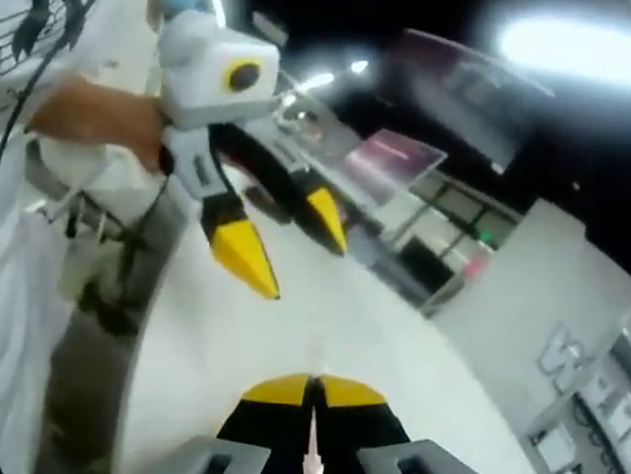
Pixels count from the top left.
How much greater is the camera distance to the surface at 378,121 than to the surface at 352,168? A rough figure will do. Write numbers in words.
three thousand seven hundred thirty-six millimetres

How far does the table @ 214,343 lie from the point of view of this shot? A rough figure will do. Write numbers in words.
one hundred forty-nine millimetres

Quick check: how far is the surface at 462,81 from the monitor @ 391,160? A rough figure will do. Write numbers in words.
three hundred fifty-one millimetres

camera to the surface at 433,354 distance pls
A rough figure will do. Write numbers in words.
six hundred ten millimetres

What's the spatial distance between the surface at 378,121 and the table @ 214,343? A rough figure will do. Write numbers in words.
five thousand one hundred eight millimetres

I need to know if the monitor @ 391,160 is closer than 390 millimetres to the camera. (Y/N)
N

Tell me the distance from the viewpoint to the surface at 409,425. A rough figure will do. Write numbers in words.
two hundred thirty millimetres

